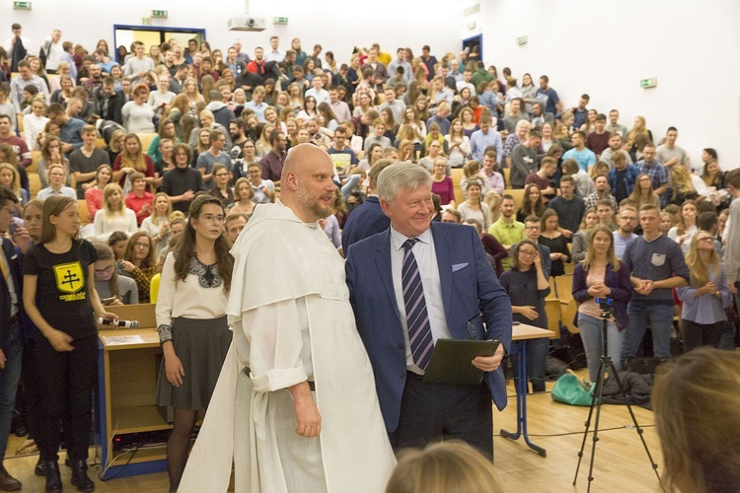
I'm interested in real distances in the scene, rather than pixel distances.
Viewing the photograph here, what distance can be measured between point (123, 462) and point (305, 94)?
34.9ft

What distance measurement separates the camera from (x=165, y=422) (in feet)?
16.9

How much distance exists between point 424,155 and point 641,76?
551 cm

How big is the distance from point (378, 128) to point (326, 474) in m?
9.53

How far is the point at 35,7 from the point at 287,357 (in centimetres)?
1765

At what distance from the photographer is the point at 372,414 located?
9.43 feet

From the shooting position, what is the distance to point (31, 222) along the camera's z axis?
5.00m

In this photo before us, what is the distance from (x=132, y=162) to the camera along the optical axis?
383 inches

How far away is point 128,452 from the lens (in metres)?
5.10

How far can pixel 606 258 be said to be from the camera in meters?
6.57

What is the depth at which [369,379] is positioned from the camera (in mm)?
2902

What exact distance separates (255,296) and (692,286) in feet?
17.5

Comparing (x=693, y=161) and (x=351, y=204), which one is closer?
(x=351, y=204)

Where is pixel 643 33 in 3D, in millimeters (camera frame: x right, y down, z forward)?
(5088, -3970, 15406)

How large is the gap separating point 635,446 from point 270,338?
11.7ft

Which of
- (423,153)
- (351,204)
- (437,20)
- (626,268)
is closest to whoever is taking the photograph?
(626,268)

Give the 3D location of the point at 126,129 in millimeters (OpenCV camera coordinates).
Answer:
(-3443, -1655, 11734)

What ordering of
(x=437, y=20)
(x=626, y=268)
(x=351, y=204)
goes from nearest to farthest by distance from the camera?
(x=626, y=268)
(x=351, y=204)
(x=437, y=20)

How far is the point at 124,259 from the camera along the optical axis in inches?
267

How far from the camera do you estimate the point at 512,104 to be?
14.8m

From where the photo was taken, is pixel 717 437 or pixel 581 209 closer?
pixel 717 437

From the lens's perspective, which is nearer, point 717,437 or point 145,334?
point 717,437

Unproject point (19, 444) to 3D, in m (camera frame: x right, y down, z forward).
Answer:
(-2.38, 1.34, 5.63)
